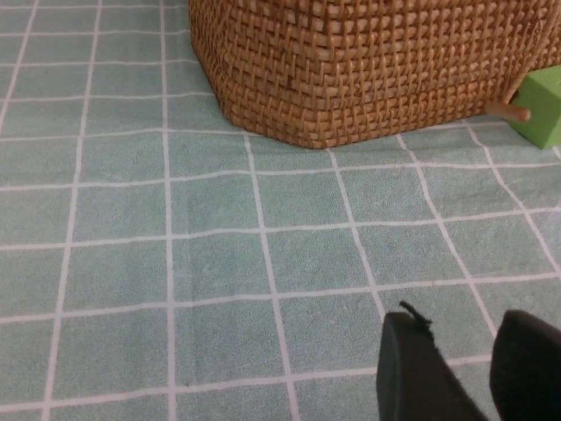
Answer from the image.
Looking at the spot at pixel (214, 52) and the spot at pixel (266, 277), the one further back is the spot at pixel (214, 52).
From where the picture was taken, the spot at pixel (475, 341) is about 23.6 cm away.
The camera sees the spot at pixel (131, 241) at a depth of 25.5 cm.
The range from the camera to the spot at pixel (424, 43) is 28.7 cm.
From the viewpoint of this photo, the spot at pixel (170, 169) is 29.1 cm away.
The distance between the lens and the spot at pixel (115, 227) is 26.0 cm.
